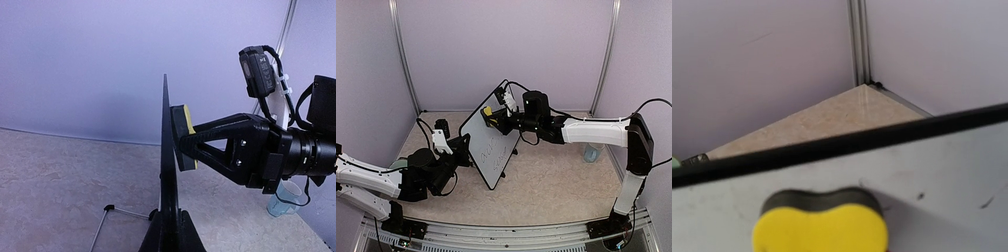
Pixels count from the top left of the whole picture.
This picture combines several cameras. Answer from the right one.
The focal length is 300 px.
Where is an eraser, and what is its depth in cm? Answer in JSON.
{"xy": [820, 241], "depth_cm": 7.9}
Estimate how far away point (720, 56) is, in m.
0.578
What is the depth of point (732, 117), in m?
0.658
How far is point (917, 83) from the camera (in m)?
0.625
